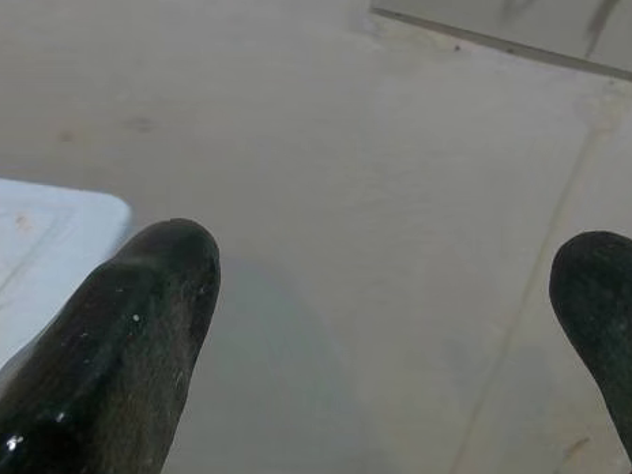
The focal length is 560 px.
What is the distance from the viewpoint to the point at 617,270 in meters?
0.083

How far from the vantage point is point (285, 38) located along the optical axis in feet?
1.707

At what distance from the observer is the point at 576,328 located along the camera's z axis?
94 mm

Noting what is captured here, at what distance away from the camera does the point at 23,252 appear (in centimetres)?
30.6

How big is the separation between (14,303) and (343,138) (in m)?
0.375

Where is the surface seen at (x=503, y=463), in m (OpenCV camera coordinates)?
(0.292, 0.352, 0.856)

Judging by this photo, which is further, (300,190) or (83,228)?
(300,190)

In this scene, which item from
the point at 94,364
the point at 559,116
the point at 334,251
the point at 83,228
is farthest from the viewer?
the point at 334,251

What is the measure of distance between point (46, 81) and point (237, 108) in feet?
0.599

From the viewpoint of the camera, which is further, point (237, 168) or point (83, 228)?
point (237, 168)

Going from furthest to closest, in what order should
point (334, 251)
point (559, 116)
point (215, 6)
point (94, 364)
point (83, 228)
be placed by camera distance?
point (334, 251)
point (559, 116)
point (215, 6)
point (83, 228)
point (94, 364)

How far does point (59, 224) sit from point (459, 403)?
62.5 centimetres

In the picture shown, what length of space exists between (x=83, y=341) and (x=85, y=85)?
1.760 feet

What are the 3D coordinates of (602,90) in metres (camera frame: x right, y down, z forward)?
(0.303, -0.155, 0.553)

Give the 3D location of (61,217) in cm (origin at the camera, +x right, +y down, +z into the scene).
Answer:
(-15.5, -1.3, 34.5)

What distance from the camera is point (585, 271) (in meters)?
0.091

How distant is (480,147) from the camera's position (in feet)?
1.913

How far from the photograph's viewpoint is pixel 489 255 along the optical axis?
0.656m

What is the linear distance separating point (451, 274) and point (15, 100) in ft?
1.668

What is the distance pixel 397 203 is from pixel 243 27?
249 mm

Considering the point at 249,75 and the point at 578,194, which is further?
the point at 578,194

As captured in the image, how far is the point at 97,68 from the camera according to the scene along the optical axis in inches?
20.87

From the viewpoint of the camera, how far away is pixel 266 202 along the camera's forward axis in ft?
2.000
